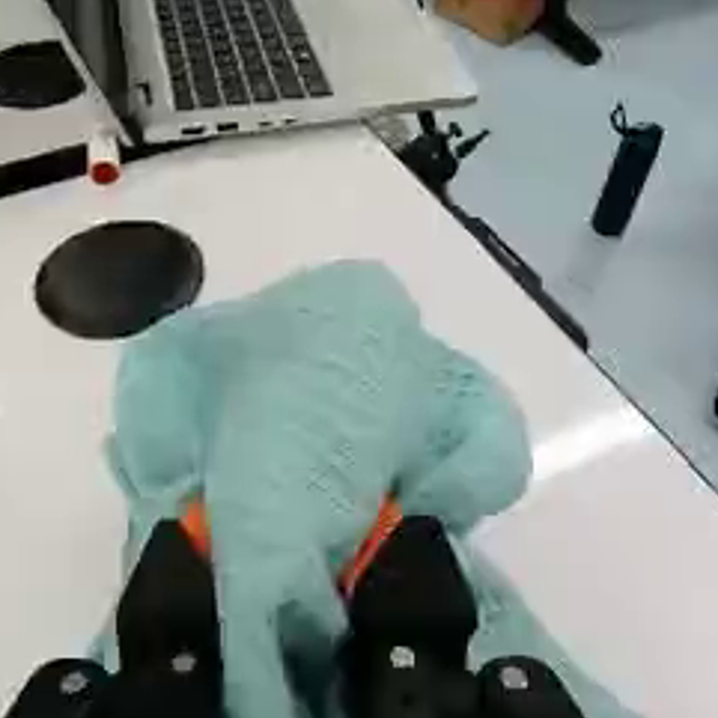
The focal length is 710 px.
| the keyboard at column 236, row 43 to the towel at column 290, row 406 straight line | 0.445m. |
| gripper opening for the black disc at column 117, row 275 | 0.088m. |
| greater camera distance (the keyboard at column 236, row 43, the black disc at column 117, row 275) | The keyboard. |
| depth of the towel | 0.132m. |
